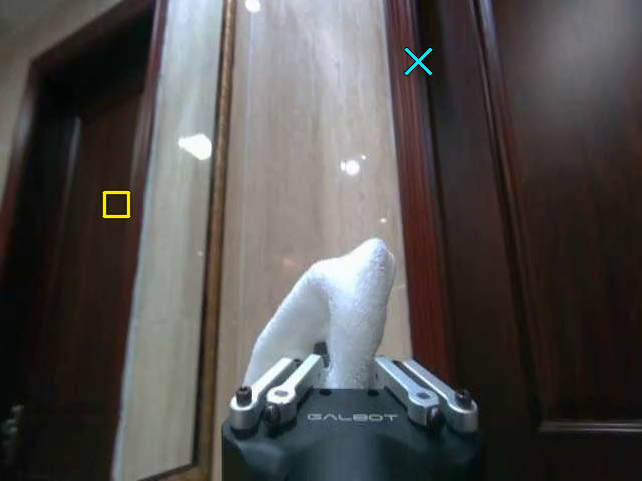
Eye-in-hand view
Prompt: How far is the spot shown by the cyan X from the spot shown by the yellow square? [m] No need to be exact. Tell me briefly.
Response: Straight line: 1.10 m.

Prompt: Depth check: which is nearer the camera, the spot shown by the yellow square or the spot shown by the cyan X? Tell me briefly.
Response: The closer one is the spot shown by the cyan X.

